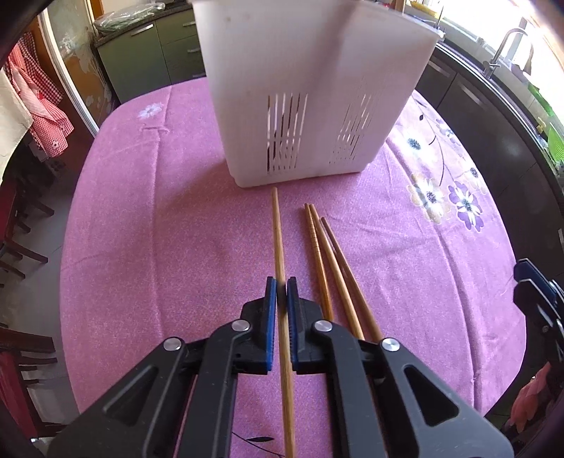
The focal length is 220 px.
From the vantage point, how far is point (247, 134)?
12.9 centimetres

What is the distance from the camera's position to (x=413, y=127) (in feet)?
0.817

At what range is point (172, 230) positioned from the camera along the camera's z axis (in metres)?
0.173

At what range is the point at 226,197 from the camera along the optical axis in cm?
18.7

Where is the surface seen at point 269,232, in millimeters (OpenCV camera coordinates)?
(-8, 1, 176)

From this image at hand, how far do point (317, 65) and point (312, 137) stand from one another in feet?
0.196

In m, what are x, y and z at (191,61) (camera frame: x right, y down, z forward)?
(-0.617, -1.189, 1.080)

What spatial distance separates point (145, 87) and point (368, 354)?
1764mm

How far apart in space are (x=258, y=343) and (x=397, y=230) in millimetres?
166

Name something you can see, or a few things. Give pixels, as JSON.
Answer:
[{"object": "single chopstick", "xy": [279, 240]}]

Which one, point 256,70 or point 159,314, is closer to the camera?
point 256,70

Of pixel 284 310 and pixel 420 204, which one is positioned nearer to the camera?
pixel 284 310

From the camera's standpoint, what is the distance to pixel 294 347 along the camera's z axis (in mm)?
70

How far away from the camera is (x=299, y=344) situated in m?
0.071

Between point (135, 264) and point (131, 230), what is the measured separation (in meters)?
0.035

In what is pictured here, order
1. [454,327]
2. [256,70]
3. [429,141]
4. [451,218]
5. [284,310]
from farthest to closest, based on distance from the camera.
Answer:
[429,141] → [451,218] → [454,327] → [284,310] → [256,70]

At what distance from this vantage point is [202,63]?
1136 mm

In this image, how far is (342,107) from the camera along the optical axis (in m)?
0.120
